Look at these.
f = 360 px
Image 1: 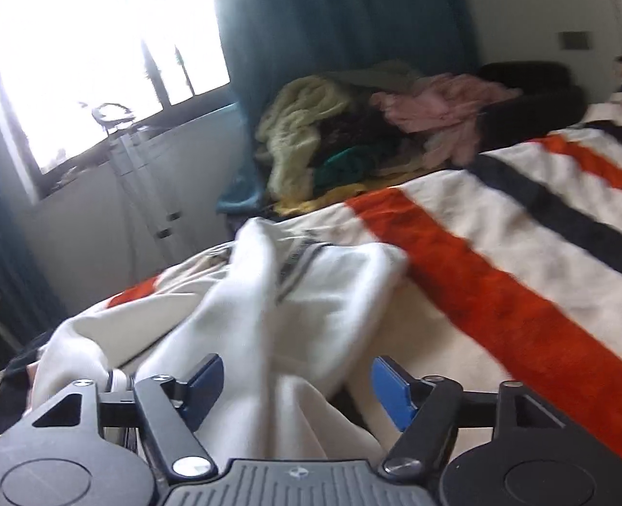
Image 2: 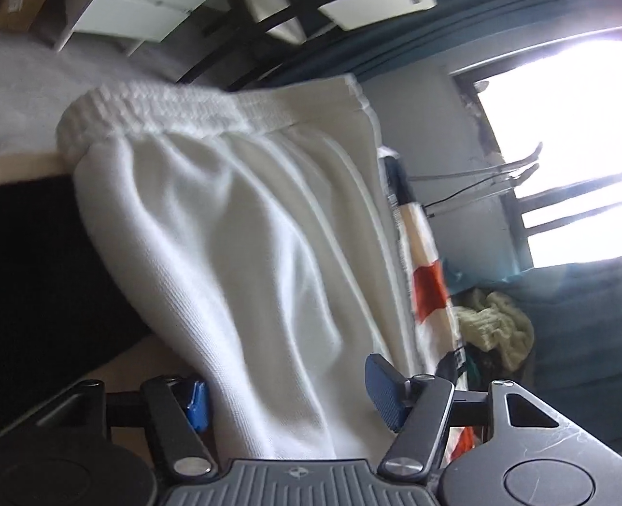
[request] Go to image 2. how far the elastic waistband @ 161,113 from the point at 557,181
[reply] 2.052 metres
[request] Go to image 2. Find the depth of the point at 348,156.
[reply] 0.342 metres
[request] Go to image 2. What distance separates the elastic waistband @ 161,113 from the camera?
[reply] 0.167 metres
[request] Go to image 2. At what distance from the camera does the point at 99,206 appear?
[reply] 0.122 metres
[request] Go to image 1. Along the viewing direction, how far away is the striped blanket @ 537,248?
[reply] 0.361 metres
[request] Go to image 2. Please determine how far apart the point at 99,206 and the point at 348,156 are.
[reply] 0.260 metres
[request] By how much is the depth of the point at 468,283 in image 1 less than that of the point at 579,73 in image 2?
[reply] 1.026 metres
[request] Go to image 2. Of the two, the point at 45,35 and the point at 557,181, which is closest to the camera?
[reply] the point at 45,35
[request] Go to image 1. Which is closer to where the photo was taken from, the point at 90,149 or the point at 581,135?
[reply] the point at 581,135
